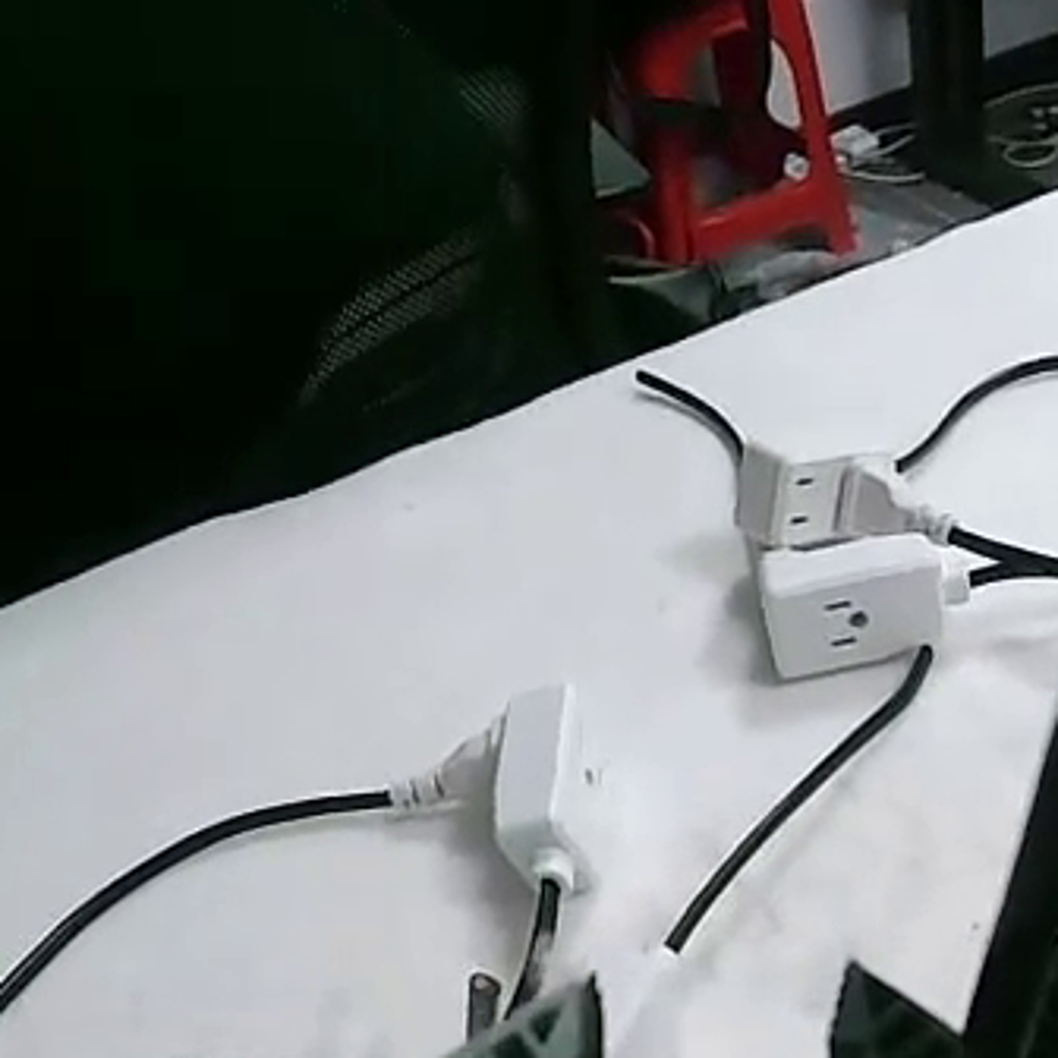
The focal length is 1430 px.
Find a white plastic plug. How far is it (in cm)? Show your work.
Position in the image: (851, 602)
Opposite edges: (766, 617), (965, 581)
Size in pixels = √((965 − 766)² + (617 − 581)²) = 202 px
Real size ≈ 5.3 cm
Distance from the camera = focal length × real size ÷ size in pixels = 1430 × 5.3 ÷ 202 = 37.5 cm
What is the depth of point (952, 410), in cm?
41.2
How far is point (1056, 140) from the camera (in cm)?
134.1
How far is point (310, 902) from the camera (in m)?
0.333
